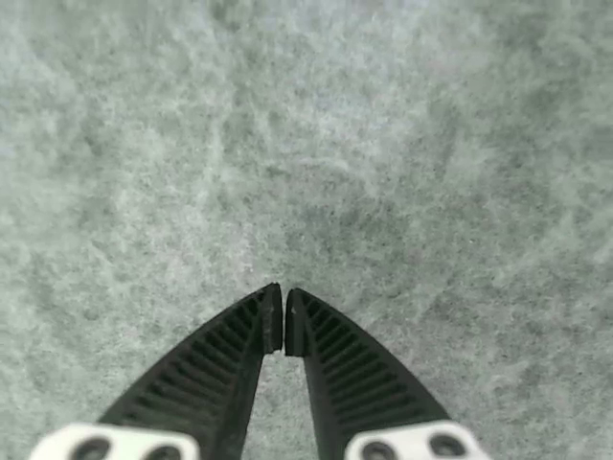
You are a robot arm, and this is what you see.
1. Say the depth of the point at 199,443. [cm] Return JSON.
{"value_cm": 7.4}
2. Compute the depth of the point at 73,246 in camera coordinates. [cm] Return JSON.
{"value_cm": 13.3}
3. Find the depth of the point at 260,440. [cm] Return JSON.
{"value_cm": 15.2}
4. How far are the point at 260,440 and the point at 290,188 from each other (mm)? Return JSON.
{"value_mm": 90}
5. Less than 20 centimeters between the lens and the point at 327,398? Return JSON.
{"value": true}
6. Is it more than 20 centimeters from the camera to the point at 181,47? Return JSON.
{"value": false}
